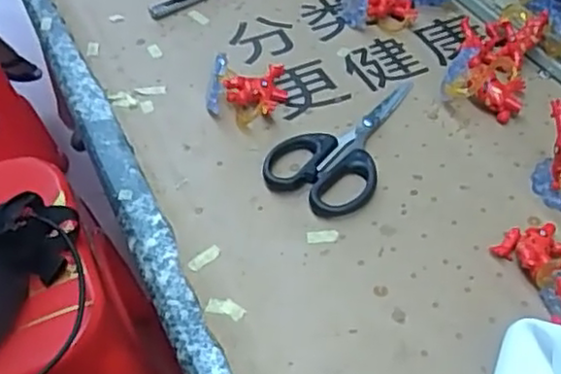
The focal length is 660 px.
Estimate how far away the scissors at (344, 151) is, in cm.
40.0
